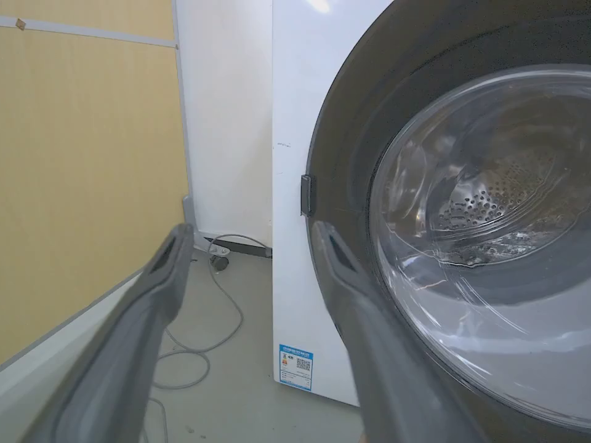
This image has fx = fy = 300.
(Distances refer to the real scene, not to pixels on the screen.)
* **Euclidean point x=303, y=350–point x=105, y=208:** 63 cm
* **distance camera to point x=527, y=135:** 40 cm
* **point x=3, y=169 camera range:** 51 cm
* **estimated depth of point x=544, y=285:** 44 cm
* **point x=303, y=350 camera depth:** 60 cm
* **Euclidean point x=3, y=169–point x=559, y=277:** 95 cm
* **point x=283, y=230-point x=105, y=208 closer to camera:** point x=283, y=230
